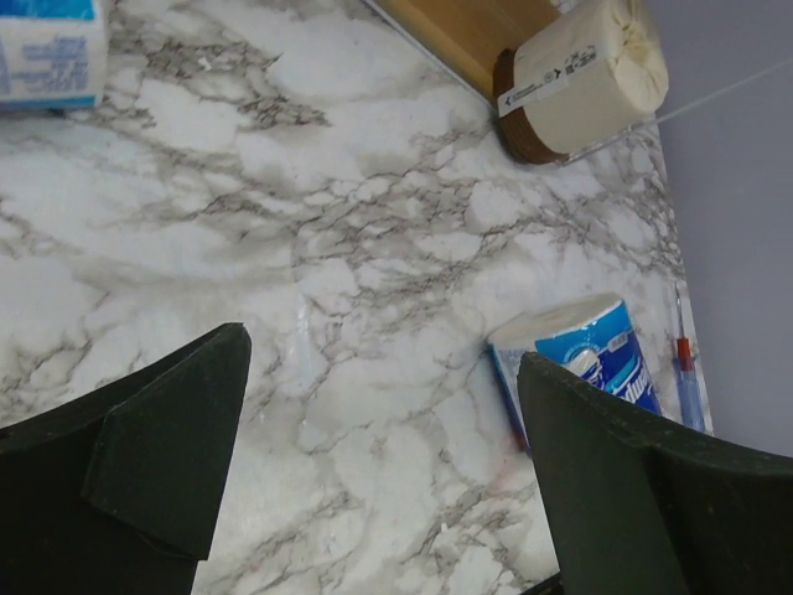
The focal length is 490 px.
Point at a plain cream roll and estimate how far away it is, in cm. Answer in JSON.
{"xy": [607, 96], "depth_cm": 38.2}
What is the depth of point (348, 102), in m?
0.370
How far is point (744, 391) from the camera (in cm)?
64.1
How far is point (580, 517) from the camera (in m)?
0.098
